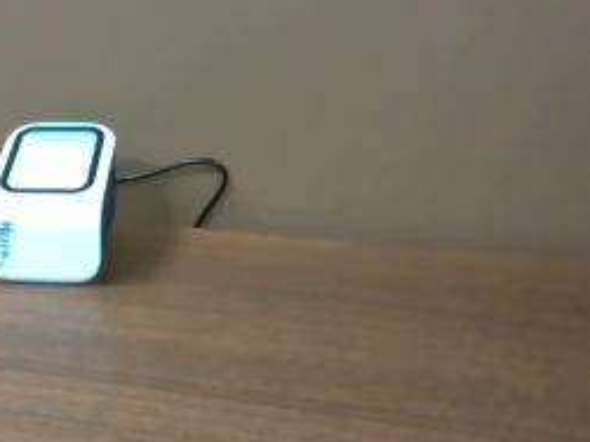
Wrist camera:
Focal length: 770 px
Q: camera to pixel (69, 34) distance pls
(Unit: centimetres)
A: 60.4cm or so.
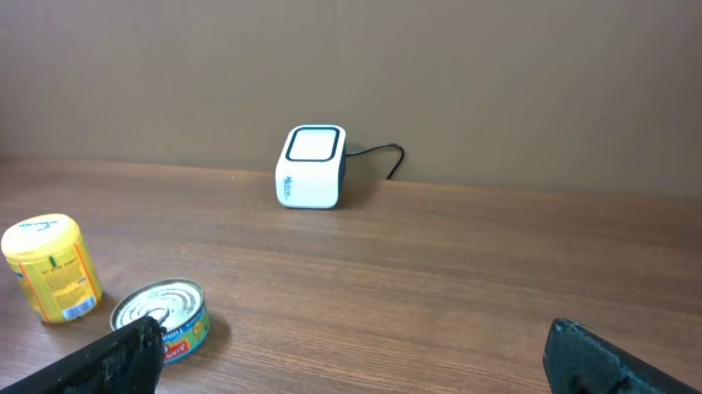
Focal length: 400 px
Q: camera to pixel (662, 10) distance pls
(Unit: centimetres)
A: 47.4cm or so.
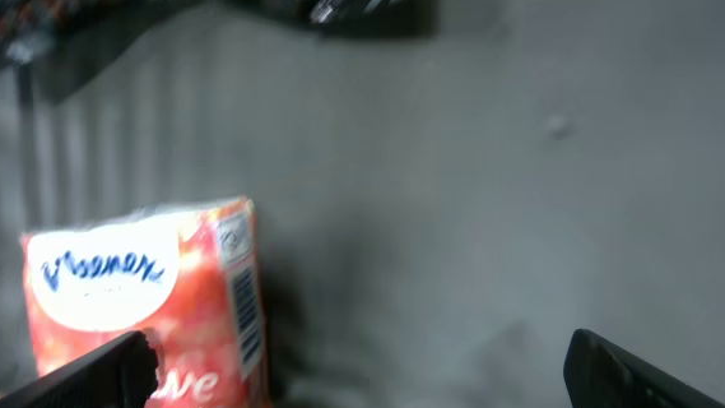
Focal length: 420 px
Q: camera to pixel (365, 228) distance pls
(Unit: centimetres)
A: 13.5cm or so.
